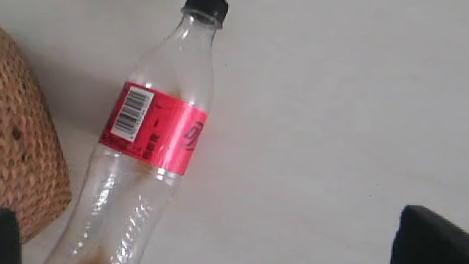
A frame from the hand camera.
Along the approach vector, what's the offset from the TCP to the bottle? Give it in centimetres.
About 17.5 centimeters.

Is the bottle rightward of where the gripper currently is? True or false?
False

